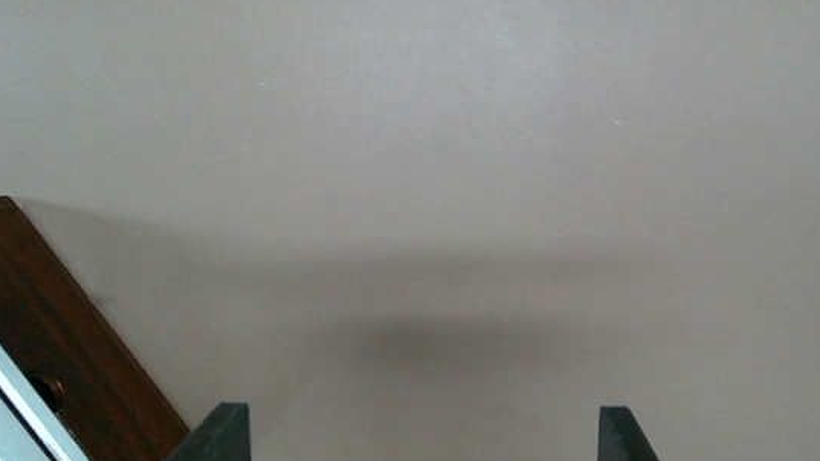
Distance from the fingertips to the white bar handle near column 25, row 434: 0.411 metres.
